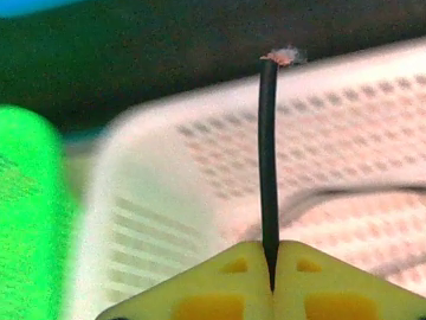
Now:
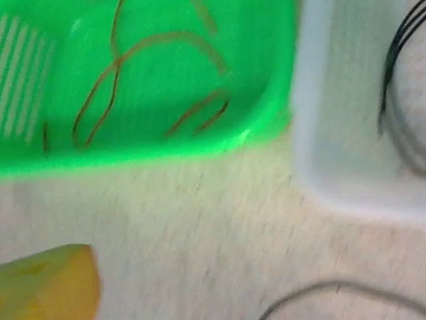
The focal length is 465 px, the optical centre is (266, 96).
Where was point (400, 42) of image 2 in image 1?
hidden
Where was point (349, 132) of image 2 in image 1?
out of view
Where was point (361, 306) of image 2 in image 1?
out of view
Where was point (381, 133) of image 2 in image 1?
out of view
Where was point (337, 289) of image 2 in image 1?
out of view
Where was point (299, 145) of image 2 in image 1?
out of view
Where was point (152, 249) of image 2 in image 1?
out of view
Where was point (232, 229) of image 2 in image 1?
out of view
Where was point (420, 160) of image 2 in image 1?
out of view
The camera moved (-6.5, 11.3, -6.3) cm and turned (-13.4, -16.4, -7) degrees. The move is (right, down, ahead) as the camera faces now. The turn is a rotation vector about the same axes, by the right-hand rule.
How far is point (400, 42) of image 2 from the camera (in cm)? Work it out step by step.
Match in image 1: hidden, so can't triangulate
Depth by eye ≈ 38.4 cm
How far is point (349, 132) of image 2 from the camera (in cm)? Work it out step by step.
Match in image 1: out of view, so can't triangulate
Depth by eye ≈ 31.7 cm
